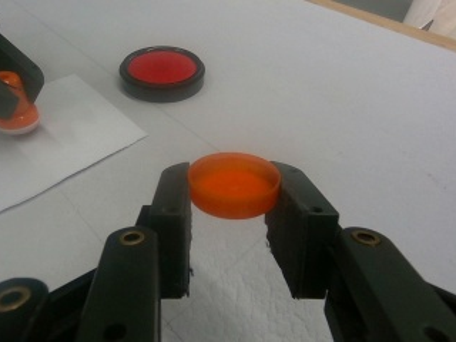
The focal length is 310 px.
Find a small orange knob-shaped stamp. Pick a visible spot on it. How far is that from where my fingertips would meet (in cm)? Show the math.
Where the fingertips would meet: pixel (226, 188), depth ≈ 11.2 cm
Small orange knob-shaped stamp: pixel (20, 124), depth ≈ 18.9 cm
Forward = object depth − fingertip depth = 18.9 − 11.2 = 7.7 cm
Right of the fingertips ≈ -12.0 cm
Down from the fingertips ≈ -3.5 cm
Straight-line distance = √(forward² + right² + down²) = √(7.7² + (-12.0)² + (-3.5)²) = 14.7 cm
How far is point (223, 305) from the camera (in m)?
0.135
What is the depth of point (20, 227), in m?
0.158
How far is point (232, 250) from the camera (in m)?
0.154
